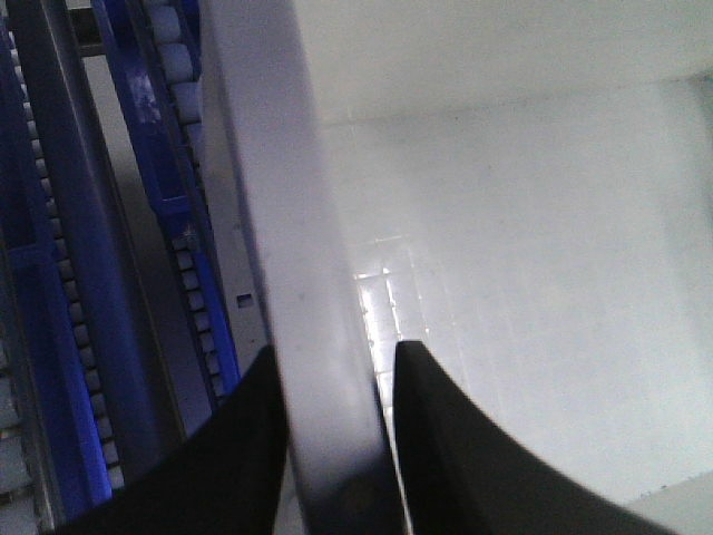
[request] Need to know if the spot at (603, 275) is further from the camera than the spot at (498, 19).
[reply] yes
[request] Need to know if the spot at (417, 58) is further from the camera than the spot at (344, 431).
[reply] yes
[request] Need to know if the spot at (583, 334) is further from the camera than the spot at (365, 459).
[reply] yes
[request] What distance separates the spot at (530, 476) from the camera?
[reply] about 2.8 in
[request] Please determine how far apart the spot at (344, 431) and the spot at (583, 334) are.
[reply] about 11.3 in
